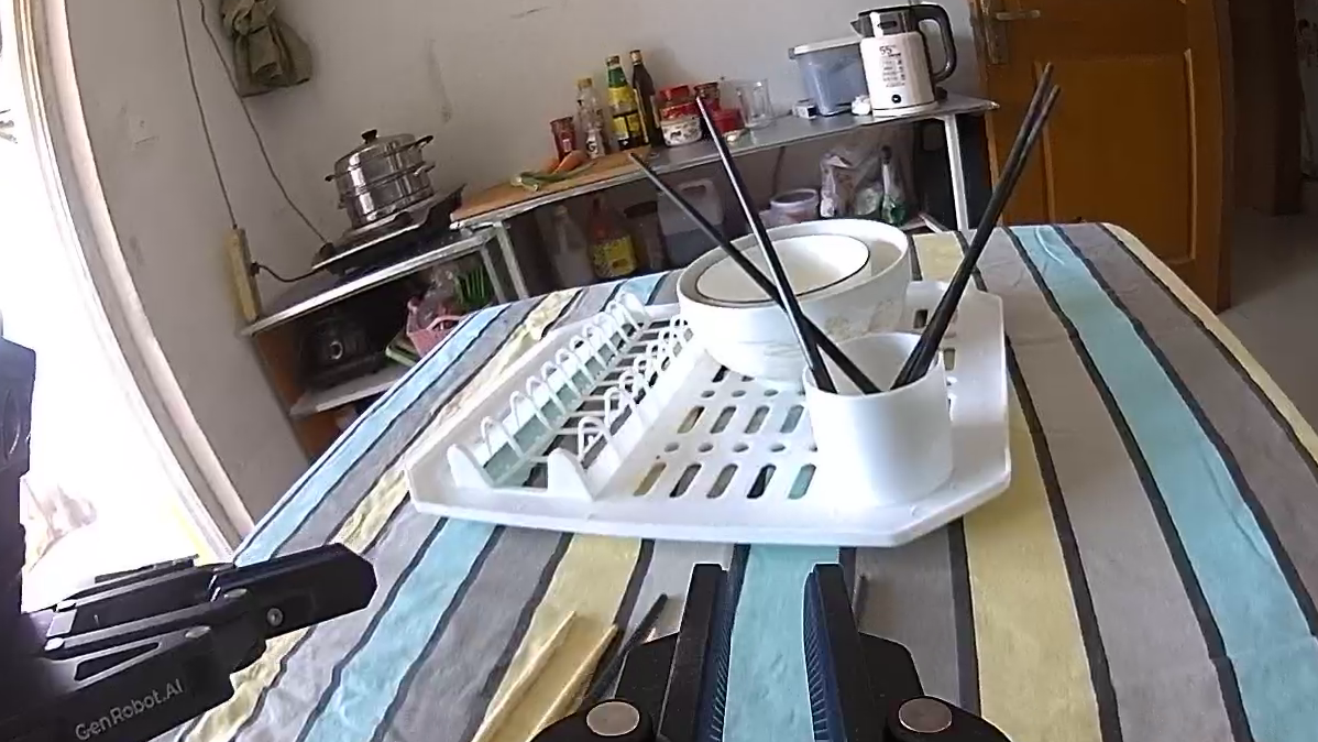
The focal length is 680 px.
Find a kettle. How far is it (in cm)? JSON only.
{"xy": [903, 77], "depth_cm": 127.4}
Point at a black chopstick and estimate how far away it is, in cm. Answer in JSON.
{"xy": [835, 356], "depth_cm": 33.6}
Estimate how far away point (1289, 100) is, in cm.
216.3
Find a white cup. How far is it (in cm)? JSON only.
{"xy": [885, 445], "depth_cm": 30.1}
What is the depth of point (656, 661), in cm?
9.5
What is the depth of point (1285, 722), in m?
0.175
